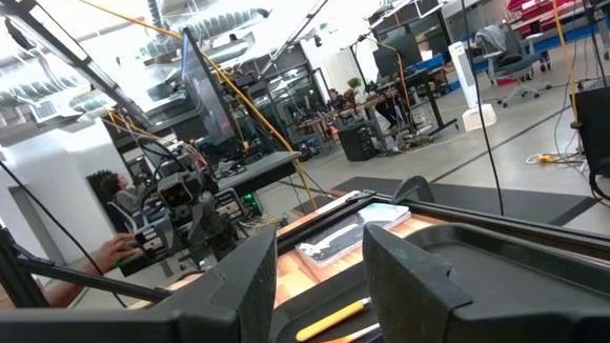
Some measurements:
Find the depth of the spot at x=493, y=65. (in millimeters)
5114 mm
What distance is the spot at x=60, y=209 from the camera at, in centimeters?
486.9 cm
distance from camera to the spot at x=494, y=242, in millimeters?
474 mm
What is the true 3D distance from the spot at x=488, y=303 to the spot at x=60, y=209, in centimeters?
607.4 cm
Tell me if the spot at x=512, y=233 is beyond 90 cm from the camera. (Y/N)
N
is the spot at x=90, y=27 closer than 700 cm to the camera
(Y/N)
Y
